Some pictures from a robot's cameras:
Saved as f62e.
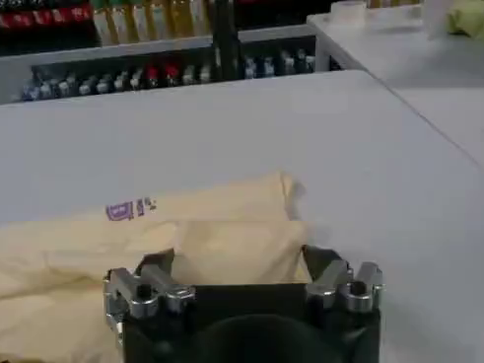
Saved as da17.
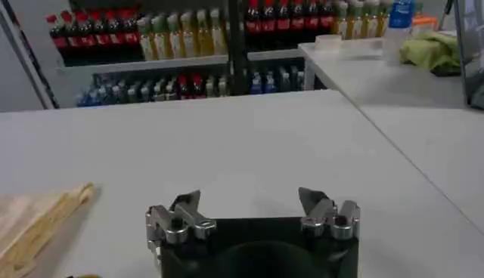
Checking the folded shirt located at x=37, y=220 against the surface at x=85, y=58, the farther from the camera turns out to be the surface at x=85, y=58.
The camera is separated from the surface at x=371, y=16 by 120.1 cm.
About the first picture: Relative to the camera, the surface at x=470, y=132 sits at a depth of 38.8 cm.
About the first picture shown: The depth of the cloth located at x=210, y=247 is 24.9 cm.
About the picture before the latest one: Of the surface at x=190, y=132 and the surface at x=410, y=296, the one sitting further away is the surface at x=190, y=132.
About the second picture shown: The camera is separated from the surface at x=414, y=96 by 54.4 cm.
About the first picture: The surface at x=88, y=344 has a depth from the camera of 20.0 cm.
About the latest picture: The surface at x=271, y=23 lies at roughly 121.2 cm from the camera.
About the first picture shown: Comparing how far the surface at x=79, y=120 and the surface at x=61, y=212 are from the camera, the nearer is the surface at x=61, y=212.
